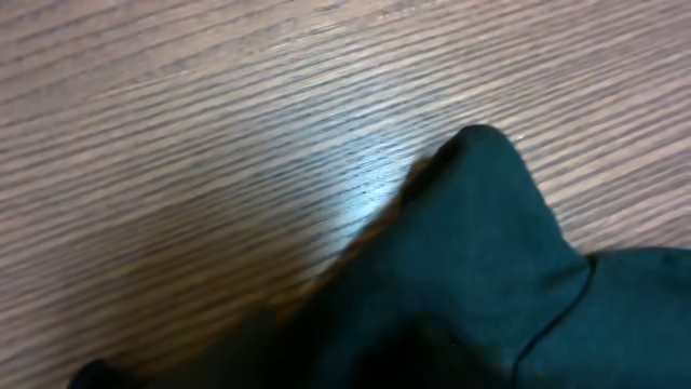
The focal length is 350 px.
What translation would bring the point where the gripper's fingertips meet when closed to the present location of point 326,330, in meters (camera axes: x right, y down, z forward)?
(-0.005, 0.004, 0.003)

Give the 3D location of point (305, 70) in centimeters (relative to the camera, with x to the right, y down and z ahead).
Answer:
(-1.4, -4.1, 11.4)

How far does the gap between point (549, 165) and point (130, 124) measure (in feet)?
0.448

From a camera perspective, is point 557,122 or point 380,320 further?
point 557,122

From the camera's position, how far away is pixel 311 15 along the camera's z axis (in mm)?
117

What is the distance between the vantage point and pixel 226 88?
11.1cm

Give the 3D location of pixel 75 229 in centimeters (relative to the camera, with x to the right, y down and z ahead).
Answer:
(-7.9, 1.0, 10.1)

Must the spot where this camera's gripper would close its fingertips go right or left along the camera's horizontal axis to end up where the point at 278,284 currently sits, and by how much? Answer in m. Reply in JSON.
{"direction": "left", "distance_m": 0.020}

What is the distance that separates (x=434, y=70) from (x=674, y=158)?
9.4cm

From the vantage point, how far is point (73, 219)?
101 millimetres

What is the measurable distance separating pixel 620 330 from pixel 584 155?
0.058 meters

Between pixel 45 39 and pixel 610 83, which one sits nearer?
pixel 45 39

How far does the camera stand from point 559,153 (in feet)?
0.397

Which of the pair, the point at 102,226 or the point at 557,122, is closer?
the point at 102,226

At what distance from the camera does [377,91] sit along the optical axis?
0.116 m

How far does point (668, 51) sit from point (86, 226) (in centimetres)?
20.9

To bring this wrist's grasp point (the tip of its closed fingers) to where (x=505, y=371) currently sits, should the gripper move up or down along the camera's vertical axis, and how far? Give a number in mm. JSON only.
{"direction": "down", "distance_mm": 20}

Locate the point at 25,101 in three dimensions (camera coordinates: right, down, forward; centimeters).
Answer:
(-9.6, -2.8, 10.3)

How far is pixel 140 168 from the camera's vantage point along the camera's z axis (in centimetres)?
10.5

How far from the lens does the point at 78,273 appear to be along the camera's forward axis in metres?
0.099

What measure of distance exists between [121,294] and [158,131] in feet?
0.161

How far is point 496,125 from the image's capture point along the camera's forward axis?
119mm

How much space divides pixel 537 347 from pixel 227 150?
11.2 centimetres

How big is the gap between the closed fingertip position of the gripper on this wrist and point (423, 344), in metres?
0.022

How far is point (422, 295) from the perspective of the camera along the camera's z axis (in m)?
0.103
